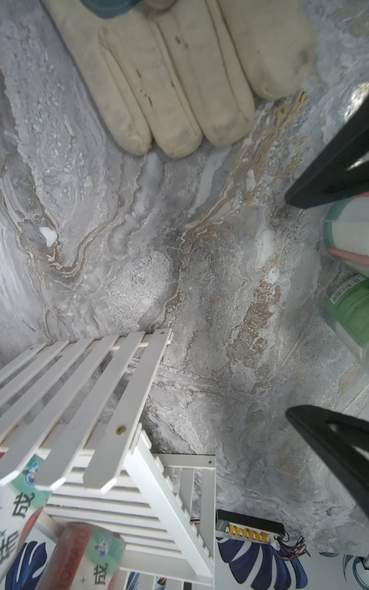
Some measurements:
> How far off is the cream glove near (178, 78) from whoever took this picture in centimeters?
15.4
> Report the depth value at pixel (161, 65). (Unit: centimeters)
15.1
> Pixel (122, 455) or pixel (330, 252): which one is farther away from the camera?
pixel (330, 252)
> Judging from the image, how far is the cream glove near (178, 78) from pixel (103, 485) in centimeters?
27.9
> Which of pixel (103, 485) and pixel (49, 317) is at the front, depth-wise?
pixel (103, 485)
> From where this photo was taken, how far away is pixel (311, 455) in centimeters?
34.0
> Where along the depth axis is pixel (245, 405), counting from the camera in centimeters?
31.5
